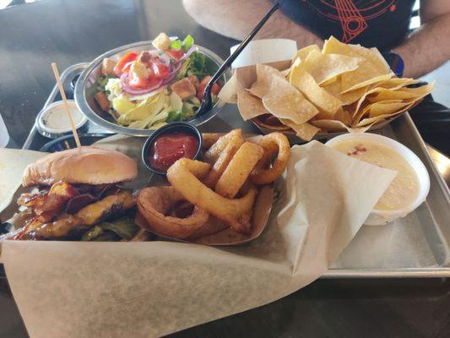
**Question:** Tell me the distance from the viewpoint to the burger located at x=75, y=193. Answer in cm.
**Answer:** 45.3 centimeters

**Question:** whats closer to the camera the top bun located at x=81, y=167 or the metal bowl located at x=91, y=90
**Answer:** The top bun

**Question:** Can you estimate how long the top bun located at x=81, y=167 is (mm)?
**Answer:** 106 millimeters

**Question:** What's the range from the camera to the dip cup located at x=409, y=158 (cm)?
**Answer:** 49.8 centimeters

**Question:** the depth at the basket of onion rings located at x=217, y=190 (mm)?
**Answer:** 450 millimeters

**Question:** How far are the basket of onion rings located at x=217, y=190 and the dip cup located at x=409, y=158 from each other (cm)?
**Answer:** 19.8 centimeters

